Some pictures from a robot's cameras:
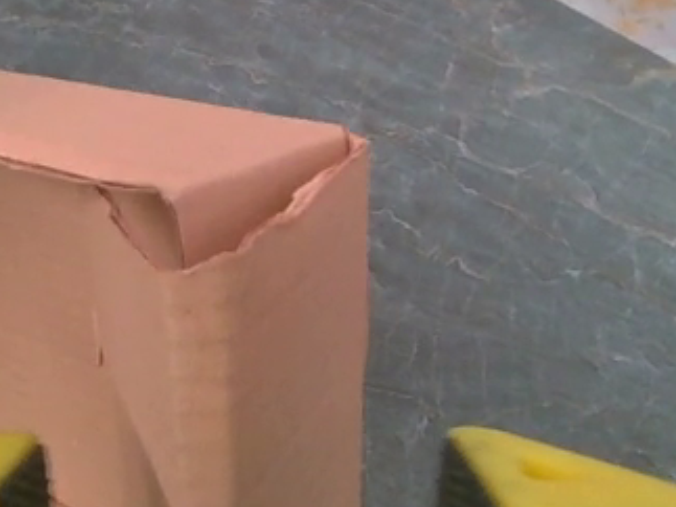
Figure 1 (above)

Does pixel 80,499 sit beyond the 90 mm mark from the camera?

Yes.

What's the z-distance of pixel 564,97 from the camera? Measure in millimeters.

I'd say 411 mm.

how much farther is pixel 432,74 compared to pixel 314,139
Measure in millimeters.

Just about 297 mm.

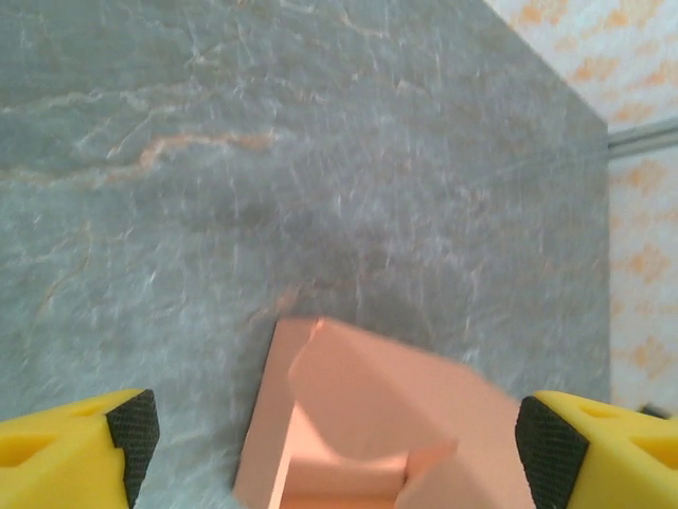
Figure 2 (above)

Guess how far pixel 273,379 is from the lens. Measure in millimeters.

Looks like 229 mm.

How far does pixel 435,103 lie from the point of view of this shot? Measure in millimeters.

About 374 mm from the camera.

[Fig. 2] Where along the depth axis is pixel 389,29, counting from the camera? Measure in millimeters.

About 342 mm.

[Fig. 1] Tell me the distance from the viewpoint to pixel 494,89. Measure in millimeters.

It's roughly 405 mm from the lens.

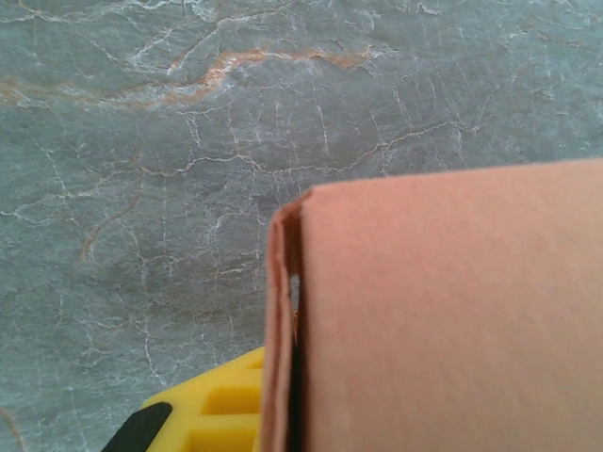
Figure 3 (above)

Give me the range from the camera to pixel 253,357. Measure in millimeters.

That's 84 mm.

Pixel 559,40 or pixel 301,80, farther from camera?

That would be pixel 559,40.

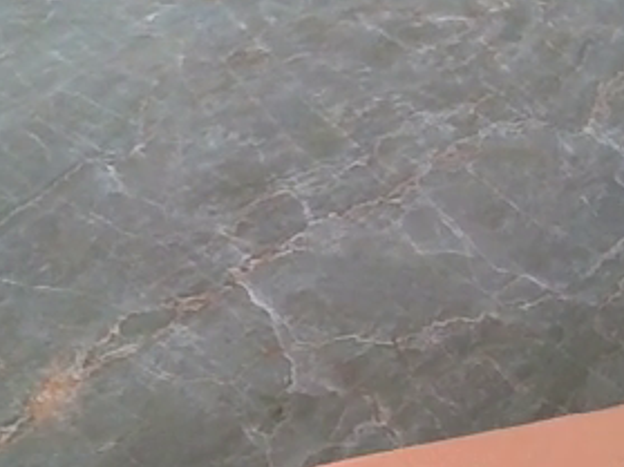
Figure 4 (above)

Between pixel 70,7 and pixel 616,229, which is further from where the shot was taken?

It's pixel 70,7.

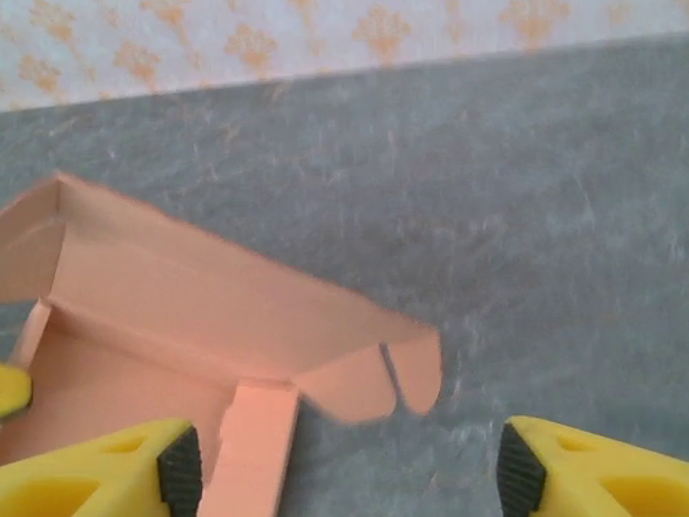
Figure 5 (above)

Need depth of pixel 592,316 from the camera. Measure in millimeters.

Depth: 339 mm.

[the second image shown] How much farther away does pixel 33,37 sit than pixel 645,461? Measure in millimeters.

Depth difference is 126 mm.

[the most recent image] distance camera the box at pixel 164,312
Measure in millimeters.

Looks like 282 mm.

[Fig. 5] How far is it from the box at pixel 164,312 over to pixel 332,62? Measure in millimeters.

Approximately 374 mm.

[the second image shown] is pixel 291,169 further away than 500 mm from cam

No.

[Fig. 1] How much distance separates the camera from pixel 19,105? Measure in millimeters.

Estimated at 117 mm.

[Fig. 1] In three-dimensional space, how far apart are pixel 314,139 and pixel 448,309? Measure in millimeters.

Around 218 mm.

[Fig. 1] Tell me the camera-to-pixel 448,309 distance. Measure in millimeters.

It's roughly 318 mm from the lens.

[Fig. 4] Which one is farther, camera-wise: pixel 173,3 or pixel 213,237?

Pixel 173,3.

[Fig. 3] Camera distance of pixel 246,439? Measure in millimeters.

Roughly 58 mm from the viewpoint.

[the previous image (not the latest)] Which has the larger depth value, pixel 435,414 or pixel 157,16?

Pixel 157,16 is further.

